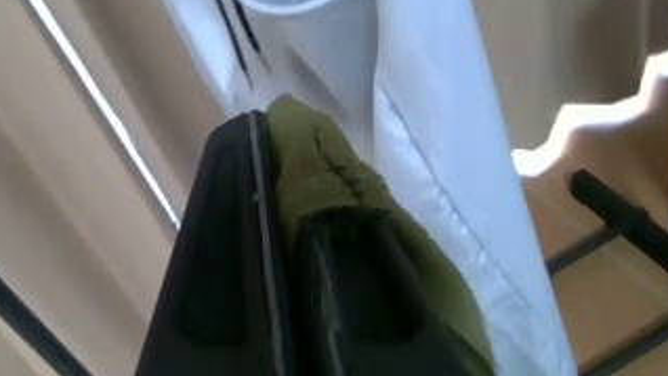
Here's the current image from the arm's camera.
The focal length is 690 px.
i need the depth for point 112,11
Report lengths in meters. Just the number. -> 0.661
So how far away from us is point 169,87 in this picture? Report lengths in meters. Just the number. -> 0.743
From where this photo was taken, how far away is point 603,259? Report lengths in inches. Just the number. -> 40.5
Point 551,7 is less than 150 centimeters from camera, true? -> yes
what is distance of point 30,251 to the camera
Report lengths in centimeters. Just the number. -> 77.2
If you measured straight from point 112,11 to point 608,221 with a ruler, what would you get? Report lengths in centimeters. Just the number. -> 75.2
